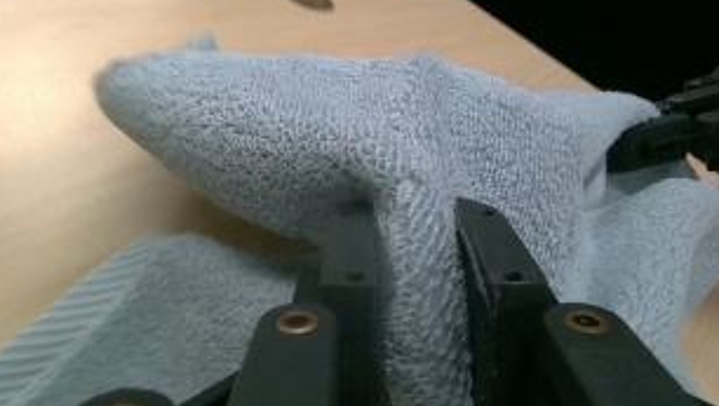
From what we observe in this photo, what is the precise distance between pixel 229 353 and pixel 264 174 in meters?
0.066

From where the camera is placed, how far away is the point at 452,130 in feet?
0.557

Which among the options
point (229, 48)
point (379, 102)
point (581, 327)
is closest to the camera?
point (581, 327)

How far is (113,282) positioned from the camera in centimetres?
18.4

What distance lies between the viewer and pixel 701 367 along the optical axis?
276 mm

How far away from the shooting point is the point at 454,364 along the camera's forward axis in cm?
9.1

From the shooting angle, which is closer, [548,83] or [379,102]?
[379,102]

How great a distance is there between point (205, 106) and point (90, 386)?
89mm

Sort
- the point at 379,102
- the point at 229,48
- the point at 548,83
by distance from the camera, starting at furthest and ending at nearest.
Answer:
the point at 548,83 > the point at 229,48 > the point at 379,102

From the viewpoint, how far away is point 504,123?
179mm

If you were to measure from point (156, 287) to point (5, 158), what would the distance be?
91mm

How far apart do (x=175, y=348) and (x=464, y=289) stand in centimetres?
11.5

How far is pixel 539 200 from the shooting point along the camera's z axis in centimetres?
16.9

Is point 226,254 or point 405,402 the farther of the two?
point 226,254

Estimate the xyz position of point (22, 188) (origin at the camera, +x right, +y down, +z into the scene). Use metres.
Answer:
(-0.135, -0.006, 0.205)

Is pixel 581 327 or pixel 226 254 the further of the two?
pixel 226 254

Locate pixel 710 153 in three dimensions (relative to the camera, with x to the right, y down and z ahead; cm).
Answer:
(16.7, -2.4, 24.0)

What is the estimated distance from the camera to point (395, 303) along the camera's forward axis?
95 millimetres

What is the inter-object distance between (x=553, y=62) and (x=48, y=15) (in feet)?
1.625

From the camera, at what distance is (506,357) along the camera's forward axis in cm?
8.0

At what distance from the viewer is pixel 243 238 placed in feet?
0.743

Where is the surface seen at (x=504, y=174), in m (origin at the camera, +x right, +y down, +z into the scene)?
(0.048, -0.009, 0.169)

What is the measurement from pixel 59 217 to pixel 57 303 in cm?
4.6
